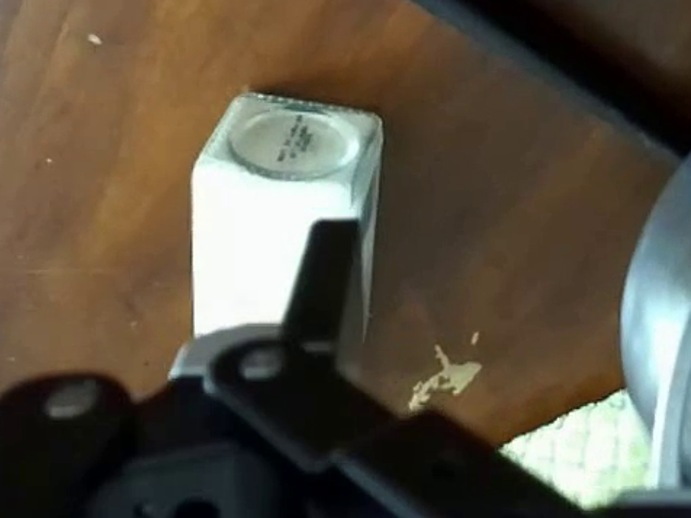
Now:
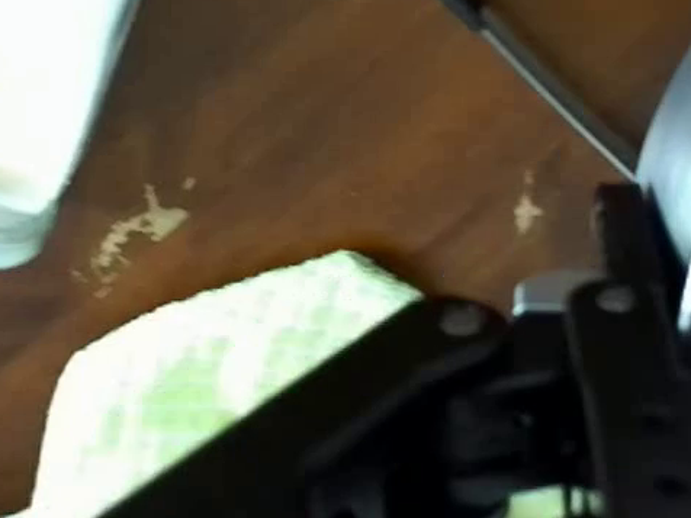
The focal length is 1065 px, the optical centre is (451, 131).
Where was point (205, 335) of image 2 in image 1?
hidden
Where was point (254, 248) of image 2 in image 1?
[557, 387]
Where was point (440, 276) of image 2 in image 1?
out of view
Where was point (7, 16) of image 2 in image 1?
[255, 255]
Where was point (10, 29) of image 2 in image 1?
[261, 265]
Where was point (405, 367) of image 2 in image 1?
on the gripper
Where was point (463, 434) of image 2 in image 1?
on the gripper
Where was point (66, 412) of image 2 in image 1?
out of view
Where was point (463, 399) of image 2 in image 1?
on the gripper
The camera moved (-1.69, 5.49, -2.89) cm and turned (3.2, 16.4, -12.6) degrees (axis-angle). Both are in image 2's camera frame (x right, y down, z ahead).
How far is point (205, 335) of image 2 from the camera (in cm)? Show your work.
Same point in image 1: hidden, so can't triangulate
Estimated depth ≈ 34.9 cm
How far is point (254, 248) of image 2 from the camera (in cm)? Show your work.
Same point in image 1: (557, 387)
Lens distortion: small
With the camera's turn undone = (557, 387) rotated by (-3.2, -16.4, 12.6) degrees = (183, 440)
Parallax in y = 440 - 248 = 192 px
Pixels from centre = 440 - 131 = 309 px
Depth = (focal length · move down - pixels from centre · move ahead) / parallax = (1065 · 5.49 - 309 · (-2.89)) / 192 = (5846.85 - (-893.01)) / 192 = 6739.86 / 192 = 35.1 cm
